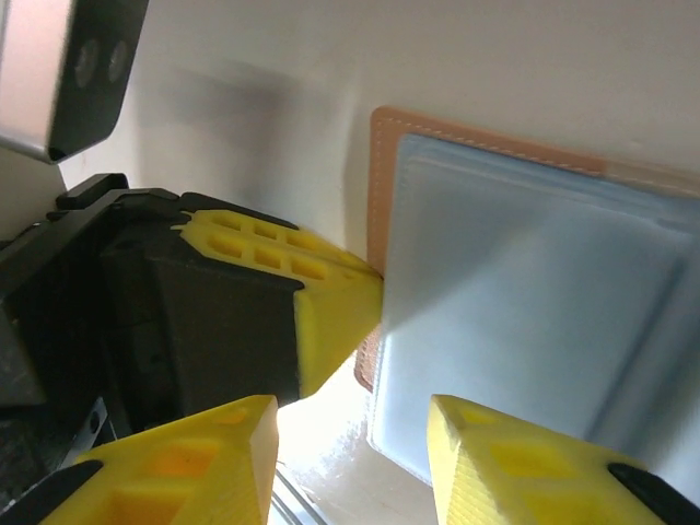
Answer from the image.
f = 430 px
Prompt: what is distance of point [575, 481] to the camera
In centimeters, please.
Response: 5.9 centimeters.

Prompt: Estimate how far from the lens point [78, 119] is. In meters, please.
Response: 0.093 meters.

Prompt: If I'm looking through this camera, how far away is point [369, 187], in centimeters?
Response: 13.3 centimeters.

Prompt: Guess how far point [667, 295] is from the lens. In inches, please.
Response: 3.0 inches.

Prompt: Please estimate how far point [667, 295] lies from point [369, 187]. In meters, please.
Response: 0.081 meters.

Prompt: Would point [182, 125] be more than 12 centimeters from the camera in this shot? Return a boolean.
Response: True

